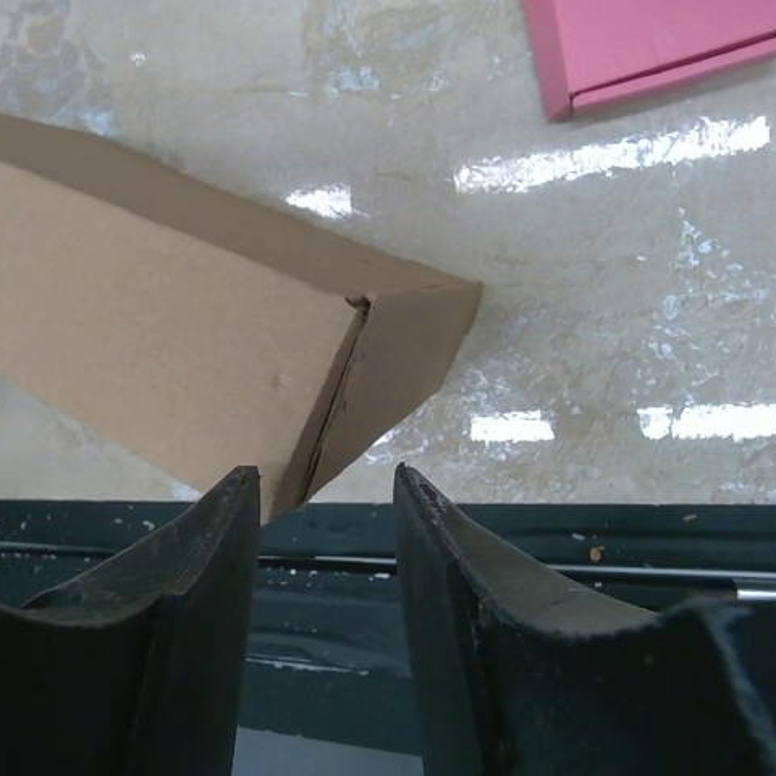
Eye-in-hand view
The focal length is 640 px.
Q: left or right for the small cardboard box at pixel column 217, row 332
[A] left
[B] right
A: [A]
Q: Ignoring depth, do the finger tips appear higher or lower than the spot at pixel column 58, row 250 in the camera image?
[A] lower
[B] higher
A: [A]
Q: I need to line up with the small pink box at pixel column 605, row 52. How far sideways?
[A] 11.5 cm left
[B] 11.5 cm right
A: [B]
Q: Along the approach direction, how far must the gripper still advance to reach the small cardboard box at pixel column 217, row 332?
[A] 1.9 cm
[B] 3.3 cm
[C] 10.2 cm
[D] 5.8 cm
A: [B]
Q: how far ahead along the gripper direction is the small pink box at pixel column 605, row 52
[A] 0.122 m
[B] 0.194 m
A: [B]
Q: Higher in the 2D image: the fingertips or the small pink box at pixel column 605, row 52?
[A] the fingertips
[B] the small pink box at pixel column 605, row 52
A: [B]
